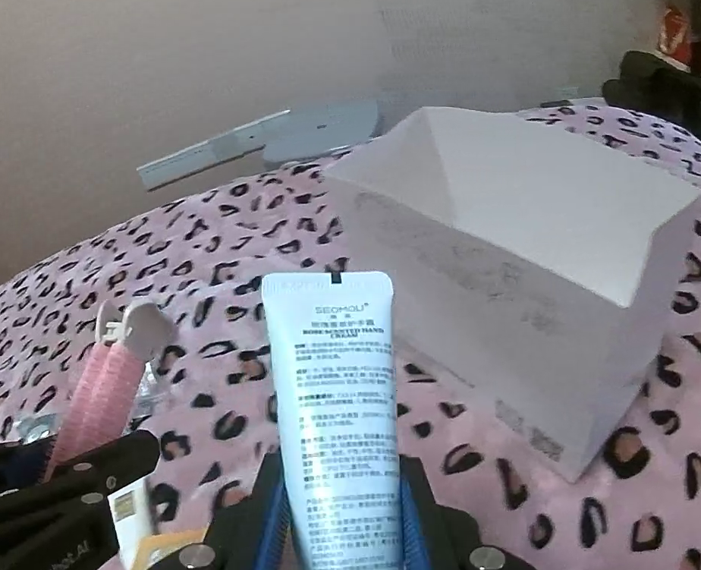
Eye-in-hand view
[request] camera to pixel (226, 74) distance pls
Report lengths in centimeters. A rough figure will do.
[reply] around 117 centimeters
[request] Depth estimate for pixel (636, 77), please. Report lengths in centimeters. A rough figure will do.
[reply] around 98 centimeters
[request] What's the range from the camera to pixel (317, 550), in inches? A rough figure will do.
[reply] around 4 inches
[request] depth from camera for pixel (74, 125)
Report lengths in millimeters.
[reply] around 1195 millimeters
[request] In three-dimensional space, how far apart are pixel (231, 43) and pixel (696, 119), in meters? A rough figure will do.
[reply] around 1.26 meters
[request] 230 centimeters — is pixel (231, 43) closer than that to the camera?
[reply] yes
